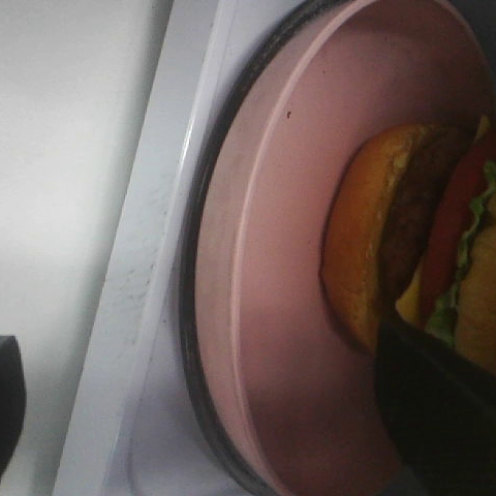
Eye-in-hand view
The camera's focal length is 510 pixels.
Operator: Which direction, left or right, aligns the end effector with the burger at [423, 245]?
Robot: right
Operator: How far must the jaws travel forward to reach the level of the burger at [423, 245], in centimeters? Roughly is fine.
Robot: 7 cm
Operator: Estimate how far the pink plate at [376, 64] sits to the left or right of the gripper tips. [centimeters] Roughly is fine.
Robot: 8 cm to the right
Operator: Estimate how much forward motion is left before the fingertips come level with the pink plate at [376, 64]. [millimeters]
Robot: 120 mm
